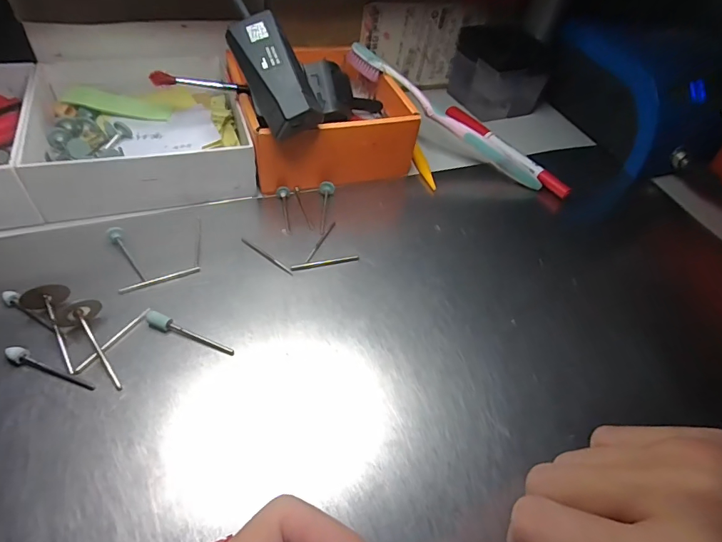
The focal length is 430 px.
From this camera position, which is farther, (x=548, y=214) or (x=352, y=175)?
(x=548, y=214)

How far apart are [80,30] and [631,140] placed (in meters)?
0.456

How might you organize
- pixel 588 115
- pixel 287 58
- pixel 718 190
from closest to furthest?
pixel 287 58 → pixel 718 190 → pixel 588 115

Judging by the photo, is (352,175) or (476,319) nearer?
(352,175)

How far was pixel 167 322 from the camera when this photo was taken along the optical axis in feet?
0.711

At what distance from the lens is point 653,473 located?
128 mm

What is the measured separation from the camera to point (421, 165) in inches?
13.63

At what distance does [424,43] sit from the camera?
405mm

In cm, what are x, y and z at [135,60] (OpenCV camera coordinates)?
(-17.6, -16.4, 33.2)

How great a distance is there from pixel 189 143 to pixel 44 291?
0.445 feet

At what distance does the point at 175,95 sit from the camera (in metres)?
0.333

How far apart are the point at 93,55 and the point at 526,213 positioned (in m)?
0.366

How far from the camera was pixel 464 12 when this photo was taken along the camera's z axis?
1.300 ft

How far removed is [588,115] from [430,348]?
0.896 feet

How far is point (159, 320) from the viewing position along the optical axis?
0.216m

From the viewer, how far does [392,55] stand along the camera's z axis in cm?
39.9

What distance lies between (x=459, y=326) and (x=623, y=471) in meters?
0.264

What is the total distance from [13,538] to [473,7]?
481 mm

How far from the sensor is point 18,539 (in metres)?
0.158

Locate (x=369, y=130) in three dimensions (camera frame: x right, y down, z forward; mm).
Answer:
(6, -97, 295)

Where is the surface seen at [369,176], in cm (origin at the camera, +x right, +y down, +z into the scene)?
(0.6, -7.3, 32.9)

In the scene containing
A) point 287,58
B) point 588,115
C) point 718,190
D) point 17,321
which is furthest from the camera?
point 588,115
